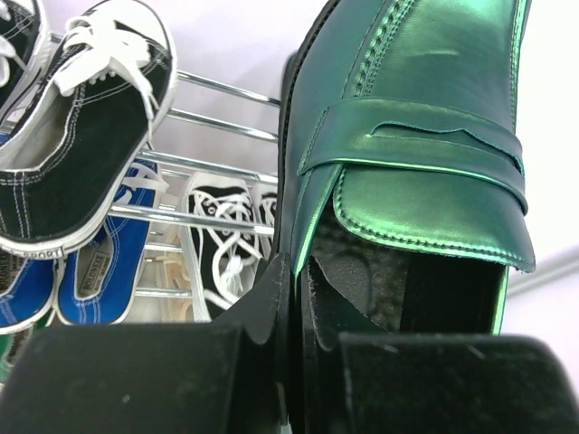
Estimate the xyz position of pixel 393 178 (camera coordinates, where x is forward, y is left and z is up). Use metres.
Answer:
(0.122, -0.034, 0.013)

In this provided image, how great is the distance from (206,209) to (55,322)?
0.186m

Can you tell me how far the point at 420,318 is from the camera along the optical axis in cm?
18.1

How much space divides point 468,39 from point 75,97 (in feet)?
0.705

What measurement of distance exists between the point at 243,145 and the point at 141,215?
311mm

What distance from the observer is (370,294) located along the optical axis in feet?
0.626

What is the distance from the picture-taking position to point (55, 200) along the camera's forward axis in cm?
18.7

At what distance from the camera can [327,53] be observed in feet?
0.484

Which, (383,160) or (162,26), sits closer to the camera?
(383,160)

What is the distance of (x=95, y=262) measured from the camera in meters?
0.318

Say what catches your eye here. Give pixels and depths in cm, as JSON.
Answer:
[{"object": "green dress shoe", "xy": [426, 136], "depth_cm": 12.5}, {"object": "rods", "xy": [222, 89], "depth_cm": 46.8}, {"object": "black sneaker", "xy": [81, 136], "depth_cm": 21.2}]

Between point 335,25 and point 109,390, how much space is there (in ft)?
0.518

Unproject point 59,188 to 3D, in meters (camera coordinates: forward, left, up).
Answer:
(0.188, 0.126, 0.016)

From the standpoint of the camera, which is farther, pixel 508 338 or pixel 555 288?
pixel 555 288

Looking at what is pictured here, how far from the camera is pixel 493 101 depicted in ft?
0.458

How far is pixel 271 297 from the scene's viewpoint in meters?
0.096

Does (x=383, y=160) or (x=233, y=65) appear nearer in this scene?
(x=383, y=160)

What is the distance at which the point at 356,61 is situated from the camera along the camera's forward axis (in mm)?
136
